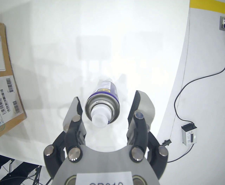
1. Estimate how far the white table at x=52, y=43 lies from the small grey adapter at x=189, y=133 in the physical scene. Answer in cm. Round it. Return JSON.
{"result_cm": 121}
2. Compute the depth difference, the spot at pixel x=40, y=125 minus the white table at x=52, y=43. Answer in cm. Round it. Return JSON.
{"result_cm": 7}
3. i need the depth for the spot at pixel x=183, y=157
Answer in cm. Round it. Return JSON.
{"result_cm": 98}
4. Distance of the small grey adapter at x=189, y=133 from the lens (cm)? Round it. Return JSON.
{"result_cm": 78}
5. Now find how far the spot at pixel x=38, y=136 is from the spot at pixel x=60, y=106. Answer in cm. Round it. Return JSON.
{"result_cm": 14}
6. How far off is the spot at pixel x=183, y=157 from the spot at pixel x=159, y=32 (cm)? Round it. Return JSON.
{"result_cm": 151}
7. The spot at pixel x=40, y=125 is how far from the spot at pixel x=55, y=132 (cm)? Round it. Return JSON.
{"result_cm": 5}
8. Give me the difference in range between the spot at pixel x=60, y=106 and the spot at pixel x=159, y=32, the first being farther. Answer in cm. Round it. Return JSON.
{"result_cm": 6}
